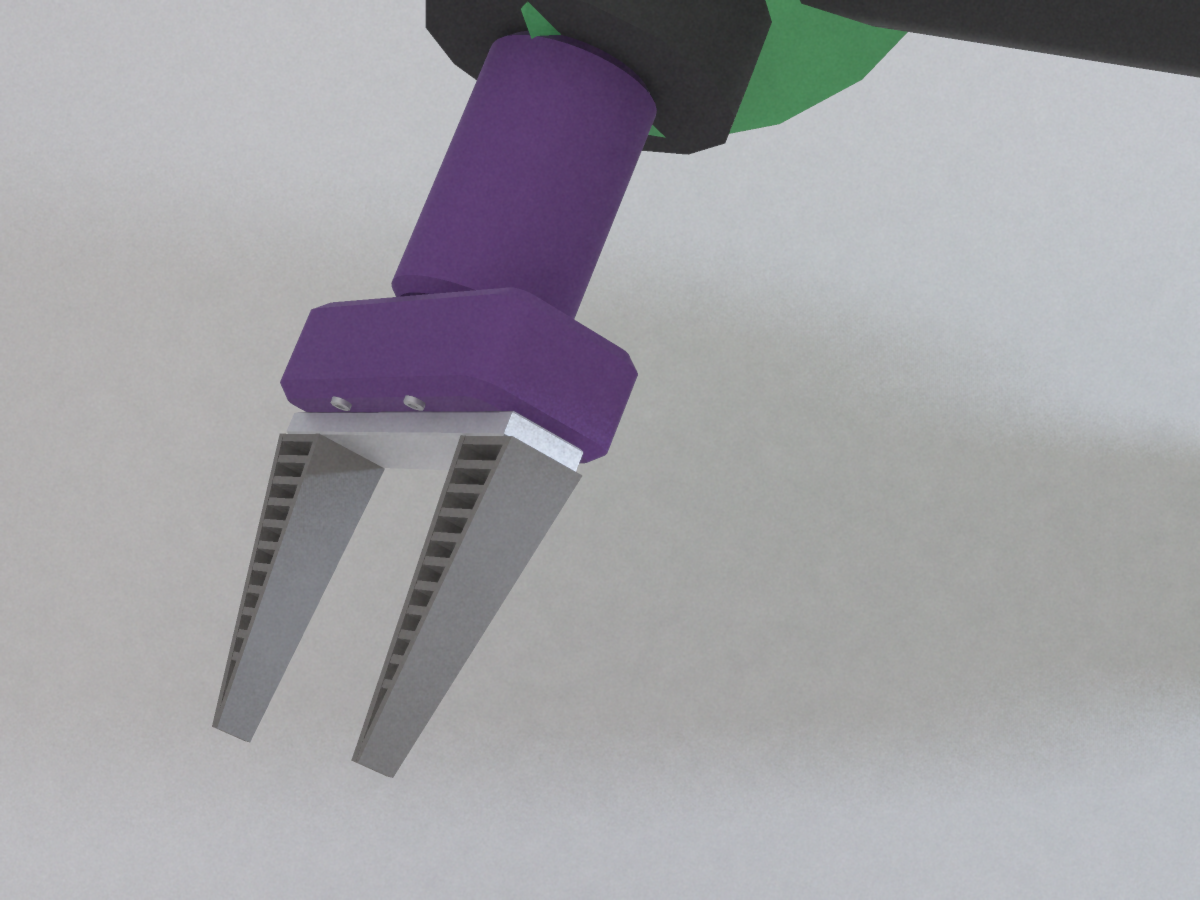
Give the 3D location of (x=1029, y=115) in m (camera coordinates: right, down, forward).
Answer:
(0.150, -0.116, 0.828)

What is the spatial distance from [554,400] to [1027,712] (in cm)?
23.1

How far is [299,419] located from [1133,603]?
26.7cm

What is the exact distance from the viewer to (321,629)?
706mm

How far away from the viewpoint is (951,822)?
66.3 centimetres

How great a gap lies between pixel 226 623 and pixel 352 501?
143mm

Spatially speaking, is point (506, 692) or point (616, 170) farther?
point (506, 692)

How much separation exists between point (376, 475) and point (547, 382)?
0.275ft

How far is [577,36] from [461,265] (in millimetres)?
63

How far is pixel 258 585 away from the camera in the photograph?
57.7 centimetres

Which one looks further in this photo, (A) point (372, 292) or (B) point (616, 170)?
(A) point (372, 292)

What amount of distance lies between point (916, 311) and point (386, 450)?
0.265m

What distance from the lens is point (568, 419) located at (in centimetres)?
51.8

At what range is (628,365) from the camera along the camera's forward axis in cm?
52.8

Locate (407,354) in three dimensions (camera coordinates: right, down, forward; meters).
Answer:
(-0.043, -0.021, 0.534)

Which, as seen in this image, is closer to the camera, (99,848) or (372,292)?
(99,848)

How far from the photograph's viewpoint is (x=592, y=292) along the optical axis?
0.783 m

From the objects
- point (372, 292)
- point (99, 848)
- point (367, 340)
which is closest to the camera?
point (367, 340)

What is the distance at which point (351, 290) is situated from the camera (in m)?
0.786

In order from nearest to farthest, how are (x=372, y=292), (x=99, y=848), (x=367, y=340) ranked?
(x=367, y=340), (x=99, y=848), (x=372, y=292)

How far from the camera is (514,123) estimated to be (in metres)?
0.552

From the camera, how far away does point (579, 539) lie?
724 millimetres

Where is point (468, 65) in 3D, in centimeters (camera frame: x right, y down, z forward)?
(-3.3, -9.7, 60.0)
